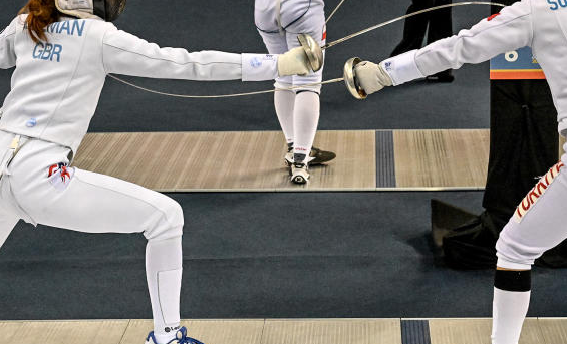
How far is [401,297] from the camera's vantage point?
4.00 metres

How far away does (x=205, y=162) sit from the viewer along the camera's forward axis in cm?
557

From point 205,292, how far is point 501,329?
126 centimetres

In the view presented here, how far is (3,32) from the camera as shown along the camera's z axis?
326cm

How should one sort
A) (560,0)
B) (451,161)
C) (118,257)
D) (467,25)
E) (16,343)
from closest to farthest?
(560,0), (16,343), (118,257), (451,161), (467,25)

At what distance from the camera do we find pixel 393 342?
3.56 meters

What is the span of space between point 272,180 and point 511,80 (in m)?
1.51

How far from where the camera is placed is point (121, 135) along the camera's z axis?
19.9 ft

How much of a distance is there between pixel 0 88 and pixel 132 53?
4.41 metres

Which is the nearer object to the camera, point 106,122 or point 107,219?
point 107,219

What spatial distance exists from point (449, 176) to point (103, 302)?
1903 millimetres

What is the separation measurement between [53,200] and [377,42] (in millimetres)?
5497

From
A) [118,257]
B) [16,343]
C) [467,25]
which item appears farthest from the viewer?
[467,25]

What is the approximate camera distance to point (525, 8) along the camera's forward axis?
9.88ft

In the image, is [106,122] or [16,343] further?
[106,122]

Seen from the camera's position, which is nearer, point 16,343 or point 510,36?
point 510,36

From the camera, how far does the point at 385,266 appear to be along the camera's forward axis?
428 cm

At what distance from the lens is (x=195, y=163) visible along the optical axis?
5550 millimetres

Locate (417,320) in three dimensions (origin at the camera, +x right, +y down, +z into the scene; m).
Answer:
(0.44, 0.49, 3.72)

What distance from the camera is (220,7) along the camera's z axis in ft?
33.1

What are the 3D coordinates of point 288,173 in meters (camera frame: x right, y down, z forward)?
(0.02, 0.00, 5.39)

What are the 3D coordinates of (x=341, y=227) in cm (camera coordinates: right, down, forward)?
(24, 23, 468)

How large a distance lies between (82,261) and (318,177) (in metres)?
1.37
